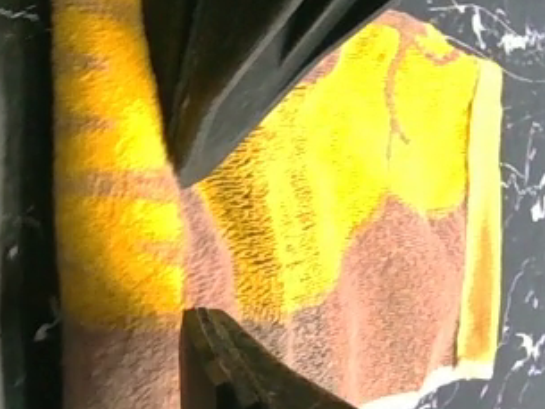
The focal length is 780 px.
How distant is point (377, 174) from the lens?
26.2 centimetres

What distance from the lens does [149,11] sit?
157 mm

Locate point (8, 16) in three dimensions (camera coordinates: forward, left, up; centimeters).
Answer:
(15.4, 5.4, 3.9)

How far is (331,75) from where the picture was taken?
0.23 metres

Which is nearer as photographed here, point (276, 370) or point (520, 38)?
point (276, 370)

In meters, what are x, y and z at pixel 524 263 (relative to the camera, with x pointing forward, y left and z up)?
(0.478, -0.139, -0.034)

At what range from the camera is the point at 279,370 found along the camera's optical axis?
0.11 meters

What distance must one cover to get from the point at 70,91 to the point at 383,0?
0.07 meters

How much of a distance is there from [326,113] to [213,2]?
94mm

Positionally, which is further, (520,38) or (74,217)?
(520,38)

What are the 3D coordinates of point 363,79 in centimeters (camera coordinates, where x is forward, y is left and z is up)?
(24.7, -2.6, 3.8)

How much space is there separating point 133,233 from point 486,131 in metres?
0.19

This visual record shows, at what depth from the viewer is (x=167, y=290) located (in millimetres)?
160

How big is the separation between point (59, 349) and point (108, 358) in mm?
21

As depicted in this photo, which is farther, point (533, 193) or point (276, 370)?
point (533, 193)

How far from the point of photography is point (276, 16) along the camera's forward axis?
0.14 metres

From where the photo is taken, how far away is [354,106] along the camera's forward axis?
246mm

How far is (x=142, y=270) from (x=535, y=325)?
0.40 m

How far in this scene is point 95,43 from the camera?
155mm

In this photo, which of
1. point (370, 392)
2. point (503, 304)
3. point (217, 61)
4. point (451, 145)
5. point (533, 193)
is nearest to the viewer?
point (217, 61)

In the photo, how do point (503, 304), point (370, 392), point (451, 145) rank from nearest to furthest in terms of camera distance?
point (370, 392)
point (451, 145)
point (503, 304)

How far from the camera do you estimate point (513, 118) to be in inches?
17.58
